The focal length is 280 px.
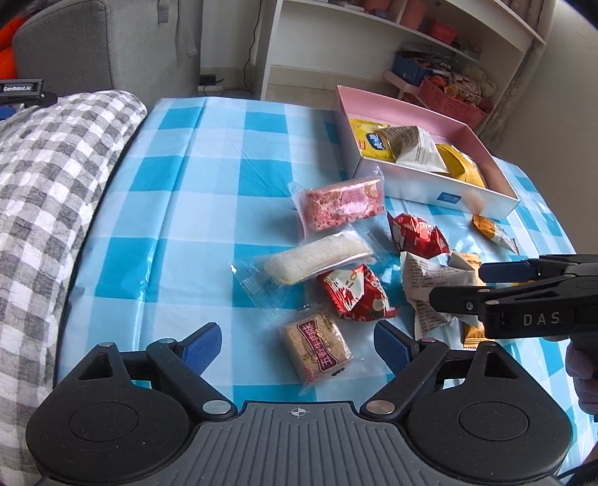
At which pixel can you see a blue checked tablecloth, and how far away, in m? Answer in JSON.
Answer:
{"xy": [187, 209], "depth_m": 0.231}

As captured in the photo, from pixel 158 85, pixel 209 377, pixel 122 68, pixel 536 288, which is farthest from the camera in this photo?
pixel 158 85

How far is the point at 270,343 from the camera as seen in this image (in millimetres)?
186

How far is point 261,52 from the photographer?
73.6 cm

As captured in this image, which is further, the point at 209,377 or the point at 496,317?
the point at 209,377

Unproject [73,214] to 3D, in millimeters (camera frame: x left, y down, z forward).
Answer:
(181, -36, 167)

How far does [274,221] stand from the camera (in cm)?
24.5

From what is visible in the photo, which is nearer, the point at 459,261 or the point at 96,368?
the point at 96,368

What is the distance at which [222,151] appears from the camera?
282mm

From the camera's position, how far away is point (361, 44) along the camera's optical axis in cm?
97.1

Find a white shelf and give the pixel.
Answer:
(355, 14)

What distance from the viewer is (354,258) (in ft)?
0.697

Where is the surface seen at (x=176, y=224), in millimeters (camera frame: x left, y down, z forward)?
(105, -30, 220)

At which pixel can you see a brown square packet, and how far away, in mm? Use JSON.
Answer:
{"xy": [315, 346], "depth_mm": 172}

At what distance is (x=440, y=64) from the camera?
0.875m

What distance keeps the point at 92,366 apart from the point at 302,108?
40.7cm

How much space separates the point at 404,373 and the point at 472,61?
4.802 feet

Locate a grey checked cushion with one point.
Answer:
(56,187)

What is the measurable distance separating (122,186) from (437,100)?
1.137 m

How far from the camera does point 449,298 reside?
0.163m

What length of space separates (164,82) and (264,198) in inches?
18.00
